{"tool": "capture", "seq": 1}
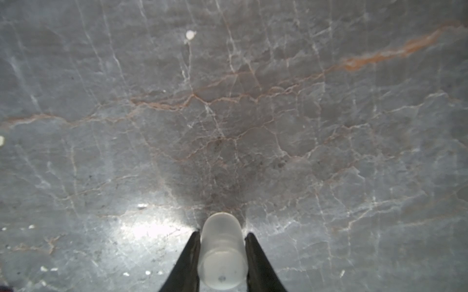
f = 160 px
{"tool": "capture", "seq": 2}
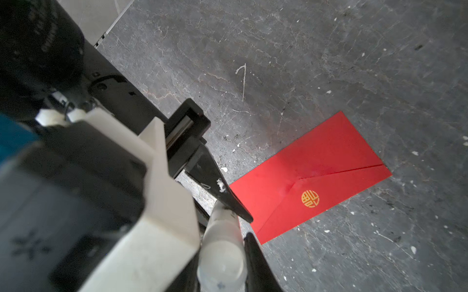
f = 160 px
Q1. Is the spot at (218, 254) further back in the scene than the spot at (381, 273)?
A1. No.

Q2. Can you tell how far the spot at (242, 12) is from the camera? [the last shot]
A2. 32.8 cm.

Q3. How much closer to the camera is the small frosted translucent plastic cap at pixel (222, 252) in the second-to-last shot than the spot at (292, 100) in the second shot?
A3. 20.9 cm.

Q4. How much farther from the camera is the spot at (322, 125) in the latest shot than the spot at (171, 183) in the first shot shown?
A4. 17.3 cm.

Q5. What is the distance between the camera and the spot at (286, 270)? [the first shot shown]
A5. 11.5 cm.

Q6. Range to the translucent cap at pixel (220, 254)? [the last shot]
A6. 7.6 cm.

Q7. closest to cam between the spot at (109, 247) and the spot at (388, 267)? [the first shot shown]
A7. The spot at (109, 247).

